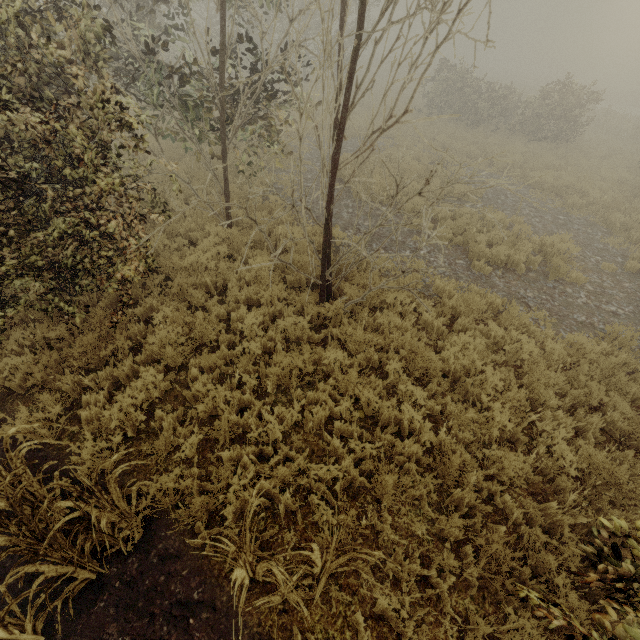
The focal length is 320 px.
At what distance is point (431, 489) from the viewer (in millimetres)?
4121

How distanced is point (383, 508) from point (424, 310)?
13.4ft

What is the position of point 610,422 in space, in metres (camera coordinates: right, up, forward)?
(4.79, -1.69, 5.28)

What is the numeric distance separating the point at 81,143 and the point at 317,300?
4217 millimetres

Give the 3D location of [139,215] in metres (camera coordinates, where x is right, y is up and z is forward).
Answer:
(-2.93, 1.69, 5.19)

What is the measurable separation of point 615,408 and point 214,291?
7661mm

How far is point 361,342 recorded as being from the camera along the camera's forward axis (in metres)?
5.79

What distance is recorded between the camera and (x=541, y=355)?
6.38 m

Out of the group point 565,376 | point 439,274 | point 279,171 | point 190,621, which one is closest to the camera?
point 190,621

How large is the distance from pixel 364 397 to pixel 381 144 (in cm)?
1679

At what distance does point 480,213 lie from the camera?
38.5ft

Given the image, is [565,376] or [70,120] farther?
[565,376]

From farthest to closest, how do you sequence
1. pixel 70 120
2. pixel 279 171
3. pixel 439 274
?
pixel 279 171 > pixel 439 274 > pixel 70 120

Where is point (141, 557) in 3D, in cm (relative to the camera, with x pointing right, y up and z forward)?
(-199, -265, 357)

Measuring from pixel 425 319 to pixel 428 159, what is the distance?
40.1 feet

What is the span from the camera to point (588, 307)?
26.2ft

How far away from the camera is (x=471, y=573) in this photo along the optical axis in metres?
3.62

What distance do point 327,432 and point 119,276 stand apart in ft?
13.1

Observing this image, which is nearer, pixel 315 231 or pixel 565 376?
pixel 565 376

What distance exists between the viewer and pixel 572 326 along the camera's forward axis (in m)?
7.37

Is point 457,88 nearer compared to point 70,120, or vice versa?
point 70,120

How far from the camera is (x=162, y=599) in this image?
3.33 meters

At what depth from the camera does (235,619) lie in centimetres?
328
